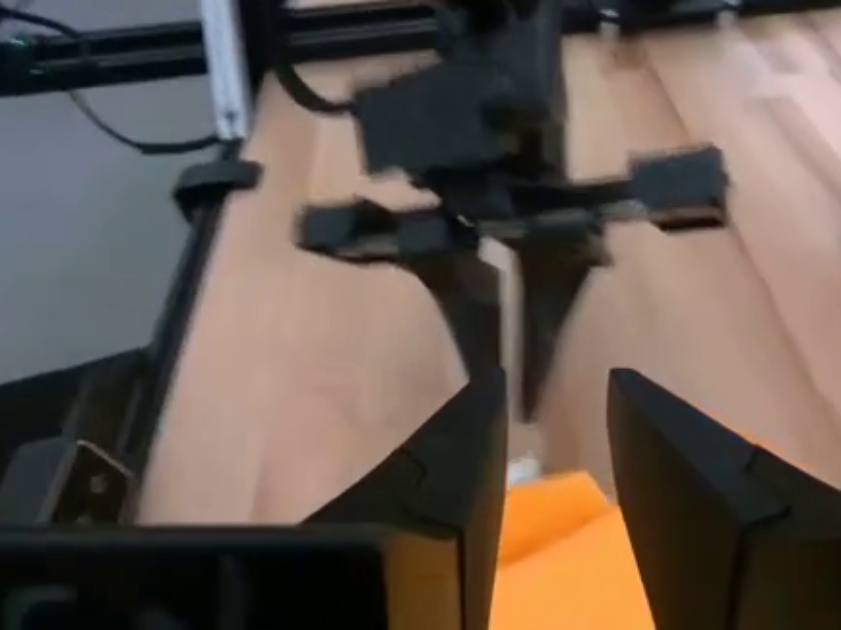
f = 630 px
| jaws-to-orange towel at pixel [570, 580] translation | 11 mm right, then 118 mm down, then 73 mm forward |
